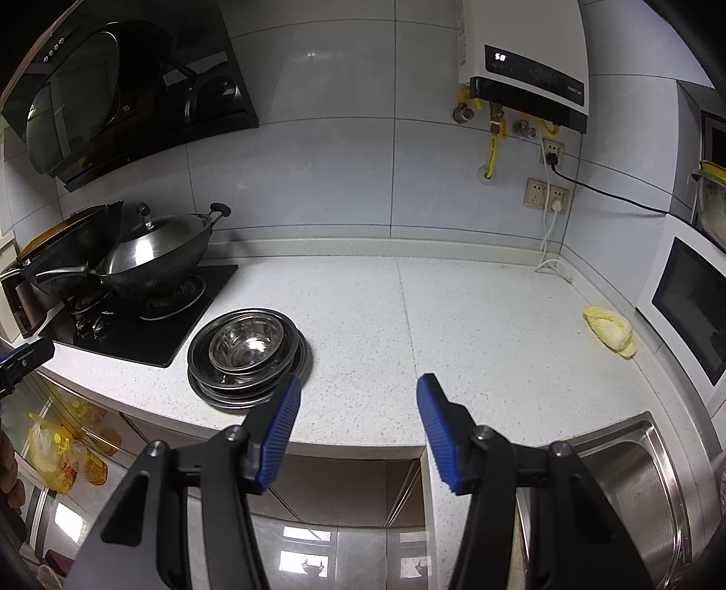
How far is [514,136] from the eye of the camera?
570mm

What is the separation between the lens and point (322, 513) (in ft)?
2.092

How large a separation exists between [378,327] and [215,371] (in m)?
0.300

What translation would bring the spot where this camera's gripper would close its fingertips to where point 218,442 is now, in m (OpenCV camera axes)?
(-0.044, 0.005, -0.060)

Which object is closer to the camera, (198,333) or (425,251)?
(198,333)

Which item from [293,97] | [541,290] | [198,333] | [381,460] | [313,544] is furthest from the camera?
[313,544]

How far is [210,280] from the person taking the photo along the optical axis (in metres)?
0.675

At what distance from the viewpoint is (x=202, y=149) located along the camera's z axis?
2.008 ft

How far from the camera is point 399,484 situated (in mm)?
450

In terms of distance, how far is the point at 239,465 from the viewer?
0.214ft

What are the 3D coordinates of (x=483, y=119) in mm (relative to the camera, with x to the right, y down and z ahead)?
(320, -484, 554)

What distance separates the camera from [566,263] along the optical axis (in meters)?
0.708

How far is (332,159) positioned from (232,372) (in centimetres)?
56.1

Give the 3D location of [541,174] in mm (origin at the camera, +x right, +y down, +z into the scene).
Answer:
(529, -381, 623)

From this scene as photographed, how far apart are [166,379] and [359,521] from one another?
71.7 centimetres

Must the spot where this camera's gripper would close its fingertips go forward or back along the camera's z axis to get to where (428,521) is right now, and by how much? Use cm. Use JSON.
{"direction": "forward", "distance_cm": 12.0}

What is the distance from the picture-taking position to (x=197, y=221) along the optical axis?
55.5 cm

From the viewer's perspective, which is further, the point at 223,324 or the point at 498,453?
the point at 223,324

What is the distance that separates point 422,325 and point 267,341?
0.942 feet

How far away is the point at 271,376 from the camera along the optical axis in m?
0.362

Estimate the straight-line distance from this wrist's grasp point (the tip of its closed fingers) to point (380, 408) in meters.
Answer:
0.271

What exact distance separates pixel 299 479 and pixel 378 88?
88.8 centimetres

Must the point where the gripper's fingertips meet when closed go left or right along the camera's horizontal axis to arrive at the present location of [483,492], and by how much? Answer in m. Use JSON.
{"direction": "right", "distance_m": 0.030}

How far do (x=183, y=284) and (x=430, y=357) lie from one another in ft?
1.942

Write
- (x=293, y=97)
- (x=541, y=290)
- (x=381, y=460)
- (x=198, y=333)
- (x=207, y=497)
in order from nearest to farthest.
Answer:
1. (x=207, y=497)
2. (x=381, y=460)
3. (x=198, y=333)
4. (x=293, y=97)
5. (x=541, y=290)

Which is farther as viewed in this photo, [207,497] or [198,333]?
[198,333]

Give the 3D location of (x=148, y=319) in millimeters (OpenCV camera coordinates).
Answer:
(-496, 33, 517)
